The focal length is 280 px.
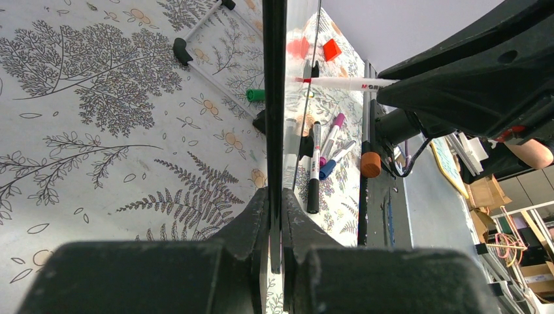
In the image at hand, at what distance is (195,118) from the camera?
0.234m

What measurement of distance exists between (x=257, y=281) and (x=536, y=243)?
4.346m

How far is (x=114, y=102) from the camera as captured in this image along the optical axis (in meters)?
0.188

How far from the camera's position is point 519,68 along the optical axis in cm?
15.1

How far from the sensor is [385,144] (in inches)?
20.83

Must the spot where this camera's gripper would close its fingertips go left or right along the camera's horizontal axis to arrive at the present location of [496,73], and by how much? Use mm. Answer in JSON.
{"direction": "right", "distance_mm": 127}

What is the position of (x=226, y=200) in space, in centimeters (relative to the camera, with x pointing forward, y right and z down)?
(22.0, -4.1, 3.2)

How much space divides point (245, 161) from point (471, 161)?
58.38 inches

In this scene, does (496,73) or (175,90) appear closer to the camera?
(496,73)

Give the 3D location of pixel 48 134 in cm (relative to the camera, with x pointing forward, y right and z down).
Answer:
(15.2, -12.6, -1.4)

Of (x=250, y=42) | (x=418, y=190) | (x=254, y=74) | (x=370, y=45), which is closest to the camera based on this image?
(x=254, y=74)

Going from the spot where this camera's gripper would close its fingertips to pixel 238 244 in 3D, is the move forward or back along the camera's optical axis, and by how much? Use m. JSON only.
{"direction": "back", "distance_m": 0.073}

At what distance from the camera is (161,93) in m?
0.220

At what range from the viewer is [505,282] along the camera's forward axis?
0.702 metres

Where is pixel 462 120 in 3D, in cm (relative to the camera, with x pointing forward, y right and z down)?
(19.5, 12.9, -2.8)

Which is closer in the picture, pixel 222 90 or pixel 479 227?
pixel 222 90

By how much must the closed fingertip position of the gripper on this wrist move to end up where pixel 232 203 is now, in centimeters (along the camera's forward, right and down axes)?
(7.4, -3.4, 1.6)

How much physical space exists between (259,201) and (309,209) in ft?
0.561

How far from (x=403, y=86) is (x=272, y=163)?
133 mm

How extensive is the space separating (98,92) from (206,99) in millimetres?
89

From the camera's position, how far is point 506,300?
648 millimetres

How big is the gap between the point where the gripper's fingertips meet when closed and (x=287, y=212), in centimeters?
4.5

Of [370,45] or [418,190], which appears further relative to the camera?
[370,45]

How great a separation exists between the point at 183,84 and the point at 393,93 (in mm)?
170

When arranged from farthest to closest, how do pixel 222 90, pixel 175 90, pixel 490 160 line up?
1. pixel 490 160
2. pixel 222 90
3. pixel 175 90

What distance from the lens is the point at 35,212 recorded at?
0.134 metres

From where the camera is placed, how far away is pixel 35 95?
0.512ft
